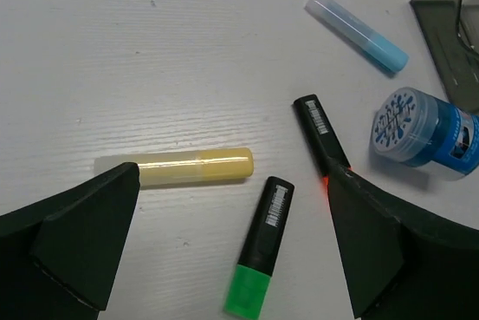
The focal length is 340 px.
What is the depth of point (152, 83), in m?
0.282
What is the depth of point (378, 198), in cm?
10.2
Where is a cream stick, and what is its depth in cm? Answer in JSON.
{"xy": [185, 166], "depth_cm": 25.3}
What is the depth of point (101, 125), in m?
0.261
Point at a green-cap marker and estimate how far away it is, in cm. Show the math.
Position in the image: (262, 245)
Edge pixels: (238, 317), (282, 179)
Size in pixels = √((282 - 238)² + (317 - 179)²) = 145 px
True size ≈ 10.5 cm
Depth = focal length · true size / size in pixels = 340 · 10.5 / 145 = 24.6 cm
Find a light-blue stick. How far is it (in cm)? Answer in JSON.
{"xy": [357, 32], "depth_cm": 34.0}
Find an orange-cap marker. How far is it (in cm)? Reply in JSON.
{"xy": [320, 133], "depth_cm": 29.4}
